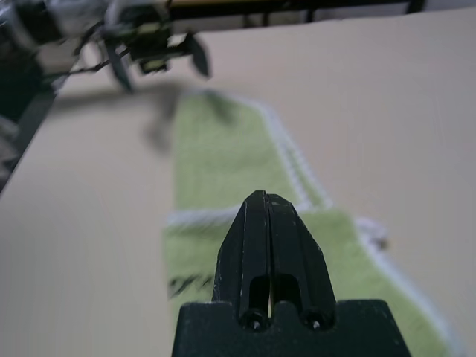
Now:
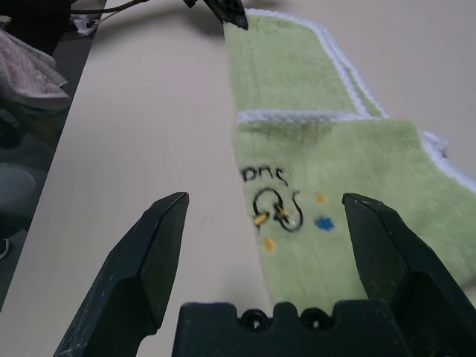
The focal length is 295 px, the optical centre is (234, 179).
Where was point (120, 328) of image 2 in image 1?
on the gripper
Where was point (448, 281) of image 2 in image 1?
on the gripper
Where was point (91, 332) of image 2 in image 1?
on the gripper
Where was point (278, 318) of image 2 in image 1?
on the gripper
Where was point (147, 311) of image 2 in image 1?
on the gripper
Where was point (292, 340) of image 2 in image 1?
on the gripper
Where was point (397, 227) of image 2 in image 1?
on the gripper
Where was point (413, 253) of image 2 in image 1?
on the gripper
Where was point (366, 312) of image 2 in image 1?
on the gripper
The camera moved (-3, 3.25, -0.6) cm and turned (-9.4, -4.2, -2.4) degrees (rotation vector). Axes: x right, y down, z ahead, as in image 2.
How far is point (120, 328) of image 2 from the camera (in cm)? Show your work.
In image 1: it moves with the camera, so can't triangulate
Depth ≈ 7.3 cm
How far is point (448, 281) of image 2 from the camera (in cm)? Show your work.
In image 1: it moves with the camera, so can't triangulate
Depth ≈ 7.1 cm
